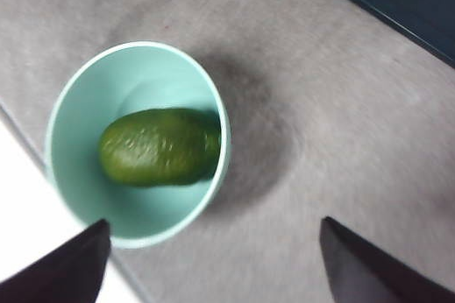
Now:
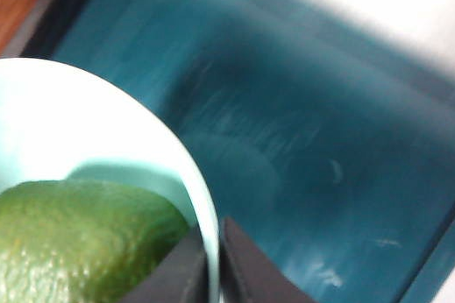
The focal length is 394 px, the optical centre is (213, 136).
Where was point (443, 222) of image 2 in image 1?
out of view
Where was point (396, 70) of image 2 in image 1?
out of view
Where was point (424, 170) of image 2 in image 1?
out of view
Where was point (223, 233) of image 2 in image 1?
on the gripper
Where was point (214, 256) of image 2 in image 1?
moved
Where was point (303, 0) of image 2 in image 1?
out of view
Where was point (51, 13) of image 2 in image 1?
out of view
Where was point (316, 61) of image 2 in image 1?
out of view
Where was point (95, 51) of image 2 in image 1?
out of view
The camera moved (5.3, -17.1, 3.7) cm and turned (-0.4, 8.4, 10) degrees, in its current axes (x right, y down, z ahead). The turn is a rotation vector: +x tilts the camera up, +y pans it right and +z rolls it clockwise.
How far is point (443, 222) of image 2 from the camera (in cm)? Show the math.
Match in image 1: out of view, so can't triangulate
Depth ~ 19.5 cm
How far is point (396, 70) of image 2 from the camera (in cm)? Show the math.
Match in image 1: out of view, so can't triangulate
Depth ~ 20.5 cm
